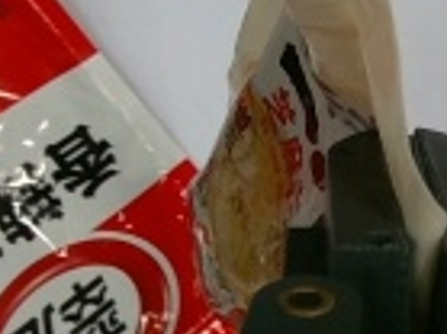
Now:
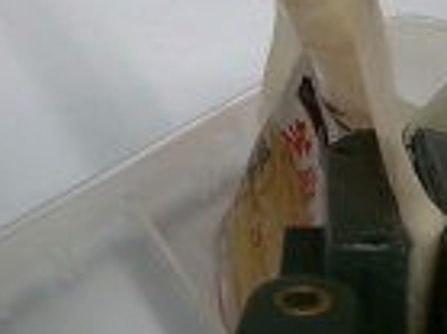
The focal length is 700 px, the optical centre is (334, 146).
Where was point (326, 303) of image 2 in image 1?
on the gripper
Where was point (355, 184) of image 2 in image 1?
on the gripper
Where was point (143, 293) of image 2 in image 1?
out of view
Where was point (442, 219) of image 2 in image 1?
on the gripper
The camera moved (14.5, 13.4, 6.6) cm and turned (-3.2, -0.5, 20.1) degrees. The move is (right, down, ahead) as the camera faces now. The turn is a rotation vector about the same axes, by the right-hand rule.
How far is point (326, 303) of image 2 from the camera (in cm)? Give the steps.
In image 1: it moves with the camera, so can't triangulate
Depth by eye ≈ 7.2 cm
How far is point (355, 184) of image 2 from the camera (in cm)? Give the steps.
In image 1: it moves with the camera, so can't triangulate
Depth by eye ≈ 9.1 cm
